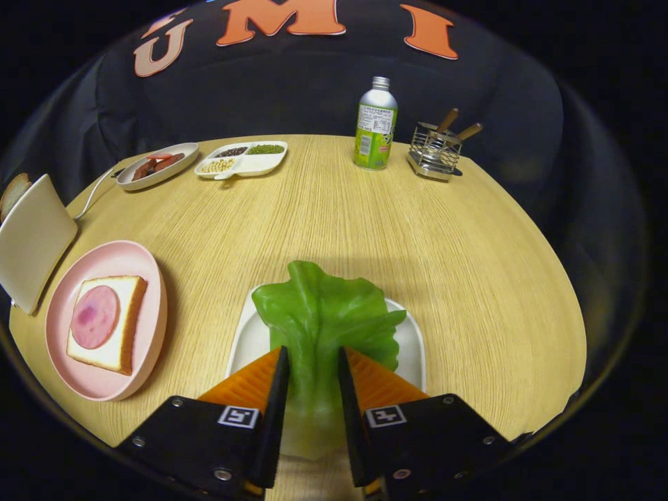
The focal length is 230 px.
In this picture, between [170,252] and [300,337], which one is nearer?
[300,337]

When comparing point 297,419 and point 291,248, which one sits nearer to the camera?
point 297,419

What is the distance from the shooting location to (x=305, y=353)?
128 millimetres

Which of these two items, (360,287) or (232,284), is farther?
(232,284)

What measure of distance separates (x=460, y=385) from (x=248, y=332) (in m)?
0.18

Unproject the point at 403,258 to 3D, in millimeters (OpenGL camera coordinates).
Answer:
(73, -9, -232)

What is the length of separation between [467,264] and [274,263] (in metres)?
0.21

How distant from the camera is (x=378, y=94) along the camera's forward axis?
25.9 cm

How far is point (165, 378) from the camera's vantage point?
0.12 m

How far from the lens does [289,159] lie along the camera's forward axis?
39.6cm

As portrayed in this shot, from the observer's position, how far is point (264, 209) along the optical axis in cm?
27.9

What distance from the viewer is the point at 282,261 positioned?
21.8 cm

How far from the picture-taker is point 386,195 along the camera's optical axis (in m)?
0.32

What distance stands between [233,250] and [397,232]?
7.35 inches

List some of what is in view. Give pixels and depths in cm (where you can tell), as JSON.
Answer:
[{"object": "white tray", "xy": [413, 340], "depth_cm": 15.7}, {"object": "pink plate", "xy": [102, 390]}, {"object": "leafy greens", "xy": [321, 306], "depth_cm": 15.4}]

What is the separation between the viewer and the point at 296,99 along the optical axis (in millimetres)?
498

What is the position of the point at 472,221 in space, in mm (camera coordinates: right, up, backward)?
(208, 51, -296)

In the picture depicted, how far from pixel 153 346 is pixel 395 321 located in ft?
0.61
